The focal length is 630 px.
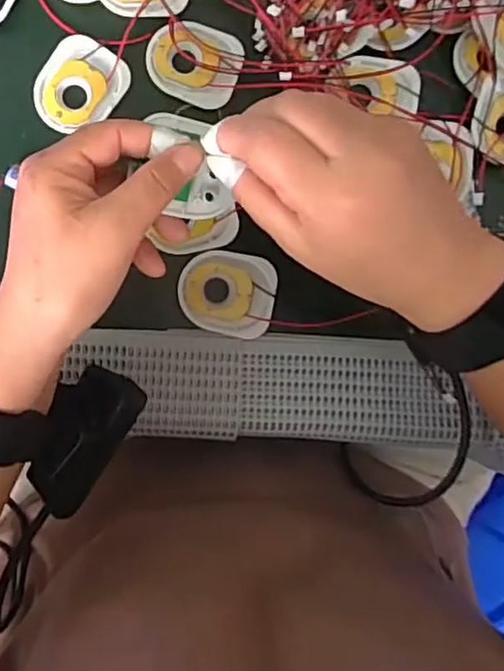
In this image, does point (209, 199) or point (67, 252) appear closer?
point (67, 252)

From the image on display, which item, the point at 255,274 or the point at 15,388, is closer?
the point at 15,388

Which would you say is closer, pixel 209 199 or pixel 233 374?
pixel 209 199

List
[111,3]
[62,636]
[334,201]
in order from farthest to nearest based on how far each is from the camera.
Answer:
[111,3], [62,636], [334,201]

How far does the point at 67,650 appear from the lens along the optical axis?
279mm

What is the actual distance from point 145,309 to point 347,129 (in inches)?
6.94

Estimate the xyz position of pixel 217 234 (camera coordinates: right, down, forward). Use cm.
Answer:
(-2.1, -6.3, 38.3)

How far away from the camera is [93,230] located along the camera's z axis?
0.253 m

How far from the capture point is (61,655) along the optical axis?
0.278 metres

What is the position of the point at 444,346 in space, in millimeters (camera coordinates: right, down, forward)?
(85, 2, 307)

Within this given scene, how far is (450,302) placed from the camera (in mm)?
285

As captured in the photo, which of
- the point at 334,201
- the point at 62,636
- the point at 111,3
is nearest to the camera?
the point at 334,201

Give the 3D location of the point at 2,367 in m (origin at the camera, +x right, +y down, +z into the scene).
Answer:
(-0.105, 0.013, 0.262)

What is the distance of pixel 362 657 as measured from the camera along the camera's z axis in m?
0.288

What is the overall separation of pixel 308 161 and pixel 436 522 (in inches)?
12.62

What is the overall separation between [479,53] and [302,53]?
0.113 meters

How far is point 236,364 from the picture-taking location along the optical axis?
1.284ft

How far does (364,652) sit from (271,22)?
31.7 centimetres

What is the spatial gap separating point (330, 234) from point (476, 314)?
0.076 meters

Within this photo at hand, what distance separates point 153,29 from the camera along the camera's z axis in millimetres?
359

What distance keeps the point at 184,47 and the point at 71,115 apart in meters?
0.082

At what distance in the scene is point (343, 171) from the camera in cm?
24.6

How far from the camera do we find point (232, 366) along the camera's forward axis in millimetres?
391
